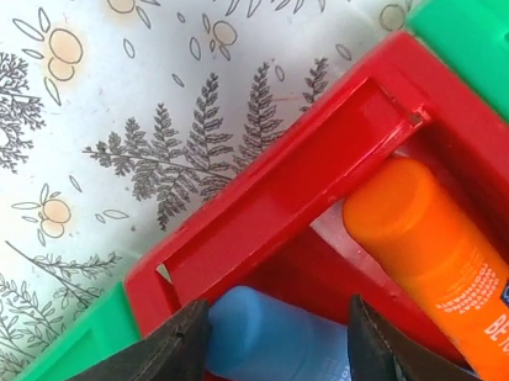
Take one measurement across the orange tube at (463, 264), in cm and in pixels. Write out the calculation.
Real size ~ 2.9 cm
Opposite edges: (419, 303), (489, 243)
Size in the image = sqrt((489 - 419)**2 + (303 - 243)**2) = 92 px
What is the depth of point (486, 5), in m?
0.122
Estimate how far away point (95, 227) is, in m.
0.187
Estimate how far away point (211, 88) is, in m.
0.167
